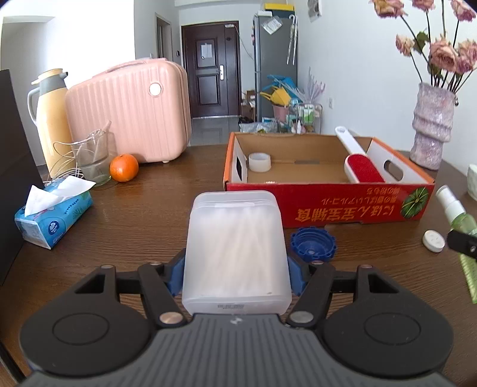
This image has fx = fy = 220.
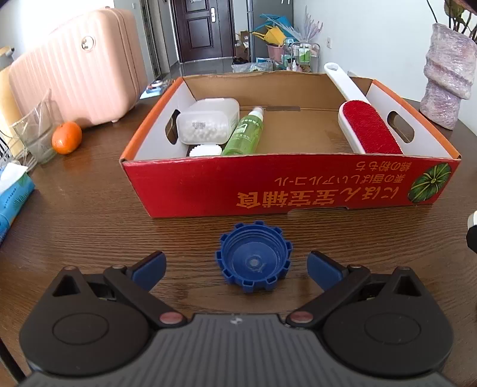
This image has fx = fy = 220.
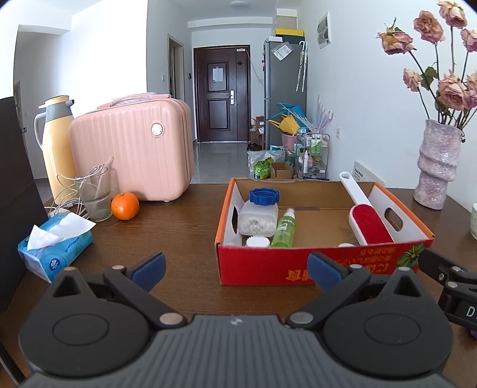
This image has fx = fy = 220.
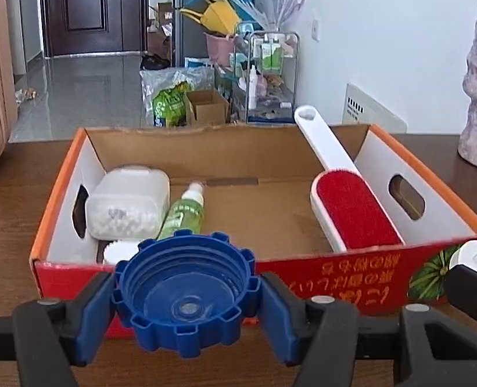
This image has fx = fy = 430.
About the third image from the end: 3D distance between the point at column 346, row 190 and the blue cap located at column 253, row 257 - 10cm
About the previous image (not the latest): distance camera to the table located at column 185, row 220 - 45cm
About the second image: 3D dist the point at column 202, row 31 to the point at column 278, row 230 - 470cm
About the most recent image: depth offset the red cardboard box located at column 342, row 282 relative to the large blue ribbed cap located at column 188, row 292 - 14cm
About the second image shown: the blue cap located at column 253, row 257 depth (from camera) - 16cm
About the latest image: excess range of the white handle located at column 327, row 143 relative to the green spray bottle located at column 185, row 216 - 6cm
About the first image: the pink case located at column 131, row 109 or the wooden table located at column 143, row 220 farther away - The pink case
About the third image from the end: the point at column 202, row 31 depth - 343cm
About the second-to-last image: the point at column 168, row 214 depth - 47cm
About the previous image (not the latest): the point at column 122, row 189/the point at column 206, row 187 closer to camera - The point at column 122, row 189
